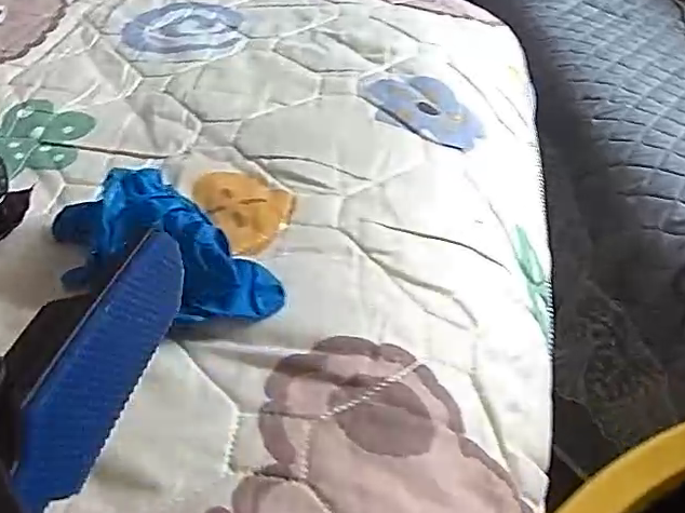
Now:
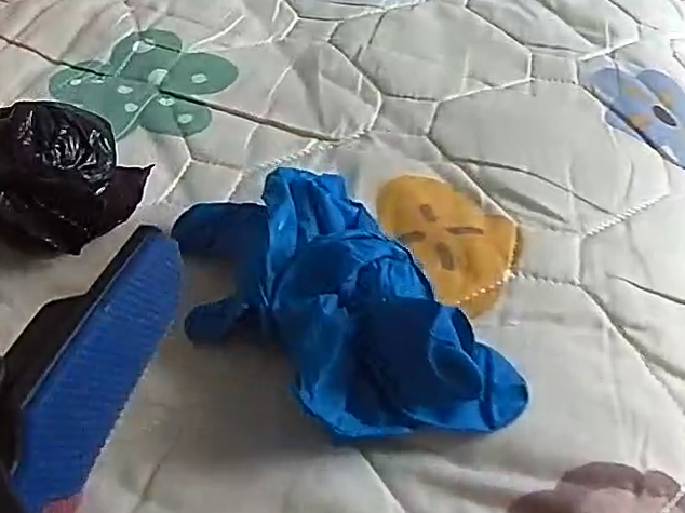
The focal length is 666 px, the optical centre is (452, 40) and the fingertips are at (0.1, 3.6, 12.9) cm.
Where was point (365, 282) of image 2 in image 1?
[166, 224]
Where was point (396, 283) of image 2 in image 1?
[187, 224]
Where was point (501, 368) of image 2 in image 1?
[263, 275]
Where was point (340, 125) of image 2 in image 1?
[170, 147]
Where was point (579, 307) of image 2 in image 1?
[335, 242]
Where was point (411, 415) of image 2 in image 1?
[202, 307]
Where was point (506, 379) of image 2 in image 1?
[267, 281]
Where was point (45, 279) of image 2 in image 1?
out of view
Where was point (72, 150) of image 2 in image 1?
out of view
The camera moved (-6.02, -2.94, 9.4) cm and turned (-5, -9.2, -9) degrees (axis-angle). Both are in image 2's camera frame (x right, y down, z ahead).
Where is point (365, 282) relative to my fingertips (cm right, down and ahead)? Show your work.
In image 1: (166, 224)
Lens distortion: significant, but it mostly cancels in the depth
Without the rotation = (166, 224) rotated by (5, 9.2, 9) degrees = (270, 119)
Shift in y = 119 - 282 = -163 px
Pixels from centre = 119 - 40 = 79 px
Depth = (focal length × move down - pixels from centre × move ahead) / shift = (666 × (-2.94) - 79 × 9.4) / (-163) = (-1958.04 - 742.6) / (-163) = -2700.64 / (-163) = 16.6 cm
Right of the camera ≈ -2.3 cm
Down from the camera ≈ 6.4 cm
From the fingertips = (right, down, depth) - fingertips = (-2.3, 6.4, 16.6) - (0.1, 3.6, 12.9) = (-2.4, 2.8, 3.7) cm
Would the fingertips close on that exact spot? no
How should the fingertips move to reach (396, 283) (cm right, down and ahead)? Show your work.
In image 1: (187, 224)
Lens distortion: significant, but it mostly cancels in the depth
Without the rotation = (187, 224) rotated by (5, 9.2, 9) degrees = (288, 123)
Shift in y = 123 - 283 = -160 px
Pixels from centre = 123 - 40 = 83 px
Depth = (focal length × move down - pixels from centre × move ahead) / shift = (666 × (-2.94) - 83 × 9.4) / (-160) = (-1958.04 - 780.2) / (-160) = -2738.24 / (-160) = 17.1 cm
Right of the camera ≈ -1.5 cm
Down from the camera ≈ 6.6 cm
From the fingertips = (right, down, depth) - fingertips = (-1.5, 6.6, 17.1) - (0.1, 3.6, 12.9) = (-1.6, 3.0, 4.2) cm
Would the fingertips close on that exact spot? no
